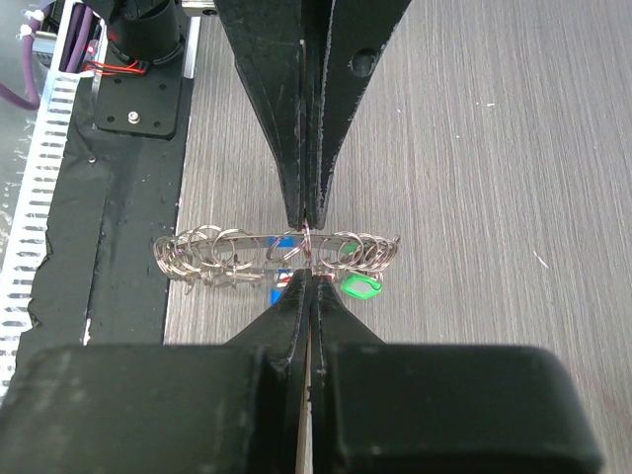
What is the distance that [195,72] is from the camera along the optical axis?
1.267 ft

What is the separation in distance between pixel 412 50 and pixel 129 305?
15.73 inches

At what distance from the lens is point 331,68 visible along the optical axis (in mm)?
108

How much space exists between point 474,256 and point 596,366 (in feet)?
0.549

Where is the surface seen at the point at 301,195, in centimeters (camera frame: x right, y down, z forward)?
(-0.6, -1.6, 14.9)

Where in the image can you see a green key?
(361, 286)

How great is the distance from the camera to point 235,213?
357 millimetres

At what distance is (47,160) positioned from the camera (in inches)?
13.16

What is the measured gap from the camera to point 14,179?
12.80 inches

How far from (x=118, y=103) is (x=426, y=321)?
35.2 cm

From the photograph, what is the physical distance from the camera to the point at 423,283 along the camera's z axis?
37.4 centimetres

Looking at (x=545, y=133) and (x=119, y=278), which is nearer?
(x=119, y=278)

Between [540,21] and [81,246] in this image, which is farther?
[540,21]

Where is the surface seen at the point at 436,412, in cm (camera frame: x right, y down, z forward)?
(1.0, 1.4, 3.1)

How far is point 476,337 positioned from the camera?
37.2 centimetres

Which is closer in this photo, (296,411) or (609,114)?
(296,411)

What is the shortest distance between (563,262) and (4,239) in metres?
0.530

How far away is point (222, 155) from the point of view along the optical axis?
369 mm
